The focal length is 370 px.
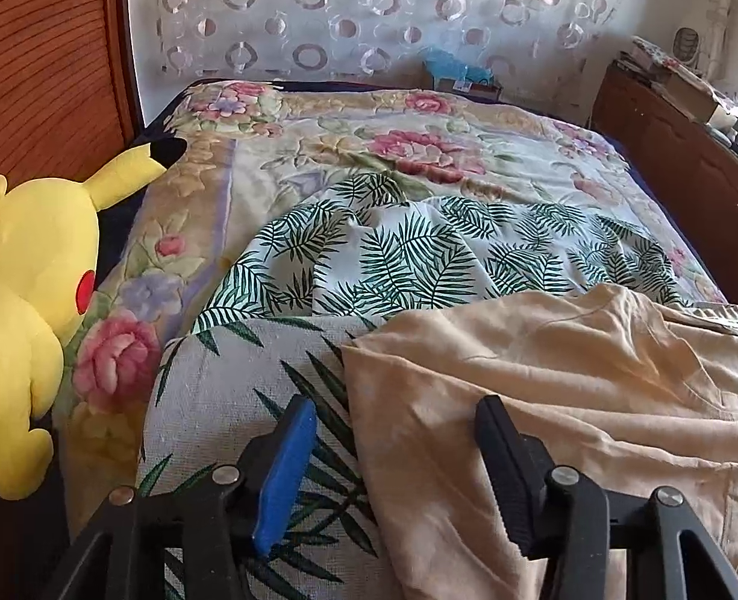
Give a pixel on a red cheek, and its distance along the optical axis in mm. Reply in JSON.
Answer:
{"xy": [85, 292], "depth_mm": 319}

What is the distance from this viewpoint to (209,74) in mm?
1434

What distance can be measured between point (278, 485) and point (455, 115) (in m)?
1.096

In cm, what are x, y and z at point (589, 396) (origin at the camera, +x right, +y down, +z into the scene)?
(8.7, 3.8, 12.6)

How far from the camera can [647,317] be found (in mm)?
148

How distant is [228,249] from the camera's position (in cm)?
50.5

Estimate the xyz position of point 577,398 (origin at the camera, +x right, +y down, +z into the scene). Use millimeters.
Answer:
(81, 38, 125)

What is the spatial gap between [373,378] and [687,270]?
0.937 m

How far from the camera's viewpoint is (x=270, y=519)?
0.070 meters

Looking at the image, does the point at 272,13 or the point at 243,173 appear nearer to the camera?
the point at 243,173

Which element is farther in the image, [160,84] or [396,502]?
[160,84]

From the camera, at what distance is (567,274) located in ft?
1.810

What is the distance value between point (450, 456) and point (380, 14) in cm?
178.9

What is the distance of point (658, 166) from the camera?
1.246m

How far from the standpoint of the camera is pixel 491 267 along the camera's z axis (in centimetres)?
54.2

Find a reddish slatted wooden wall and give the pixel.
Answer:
(25, 60)

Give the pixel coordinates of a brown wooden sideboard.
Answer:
(724, 210)

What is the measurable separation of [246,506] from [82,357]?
15.48 inches

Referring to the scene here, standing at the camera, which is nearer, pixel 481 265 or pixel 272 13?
pixel 481 265

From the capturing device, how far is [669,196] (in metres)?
1.202
